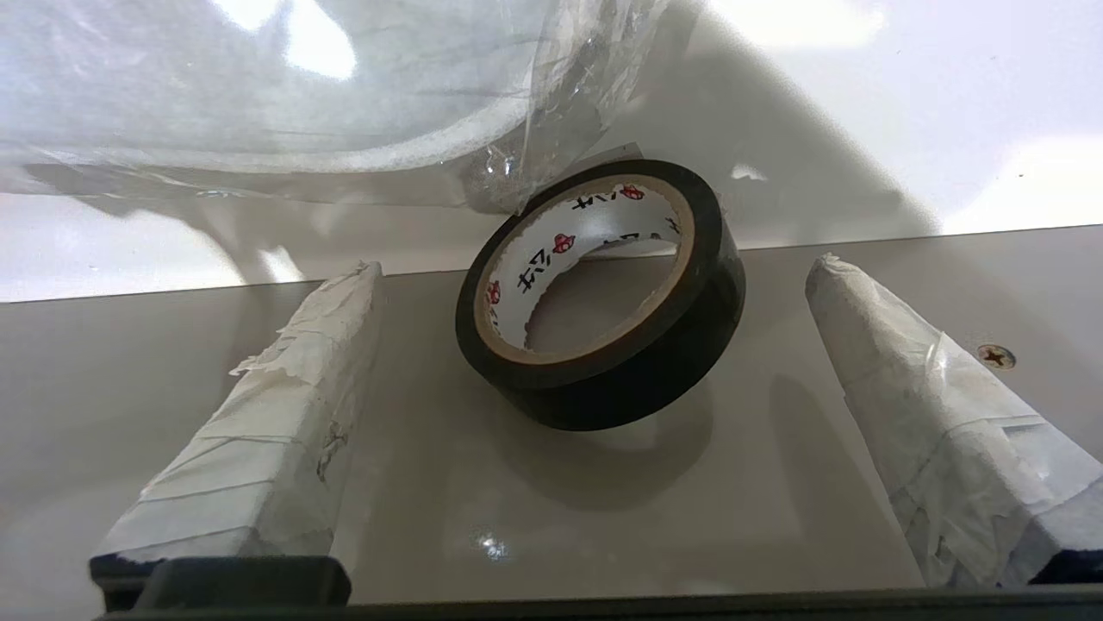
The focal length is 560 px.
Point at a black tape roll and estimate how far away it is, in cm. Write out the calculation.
Location: (588, 389)
Edges: (498, 389), (717, 203)
Span in the image = sqrt((717 - 498)^2 + (389 - 203)^2) = 287 px
Actual span: about 6.5 cm
Distance from the camera = focal length * actual span / span in the image = 560 * 6.5 / 287 = 12.7 cm
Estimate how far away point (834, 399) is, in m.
0.141
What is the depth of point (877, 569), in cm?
11.3
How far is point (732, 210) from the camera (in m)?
0.170
